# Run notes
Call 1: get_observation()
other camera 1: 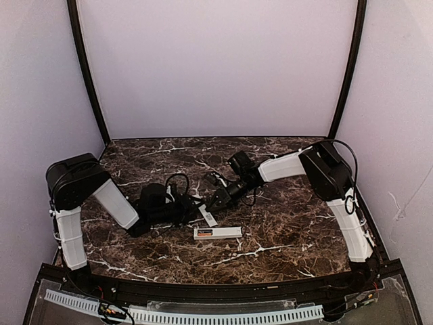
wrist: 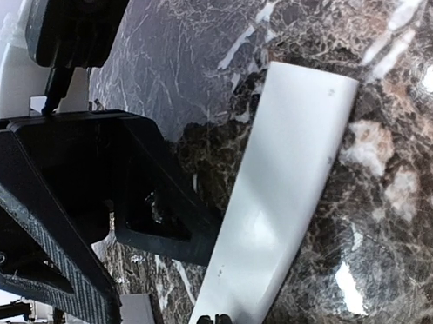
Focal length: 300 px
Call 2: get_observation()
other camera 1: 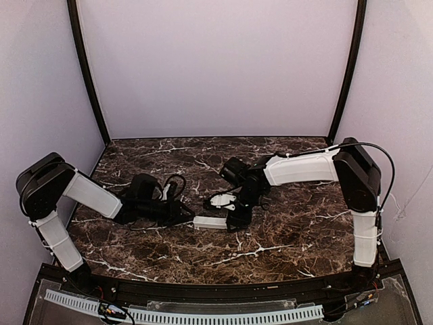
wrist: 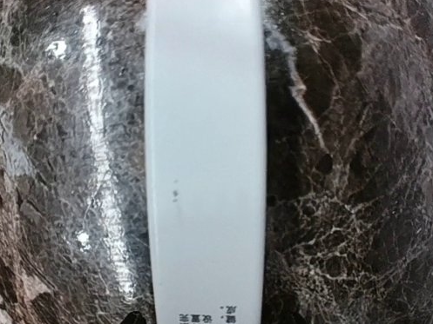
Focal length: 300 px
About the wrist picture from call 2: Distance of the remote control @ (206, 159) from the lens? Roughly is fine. 7 cm
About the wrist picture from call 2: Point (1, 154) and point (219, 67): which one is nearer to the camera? point (219, 67)
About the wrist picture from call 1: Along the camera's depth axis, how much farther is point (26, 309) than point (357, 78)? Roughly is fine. 77 cm
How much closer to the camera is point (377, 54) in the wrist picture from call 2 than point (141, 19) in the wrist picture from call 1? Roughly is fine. 17 cm
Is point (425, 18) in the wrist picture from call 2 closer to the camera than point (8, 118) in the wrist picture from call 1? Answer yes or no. yes
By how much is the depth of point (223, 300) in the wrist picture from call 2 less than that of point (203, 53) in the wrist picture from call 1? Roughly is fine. 7 cm
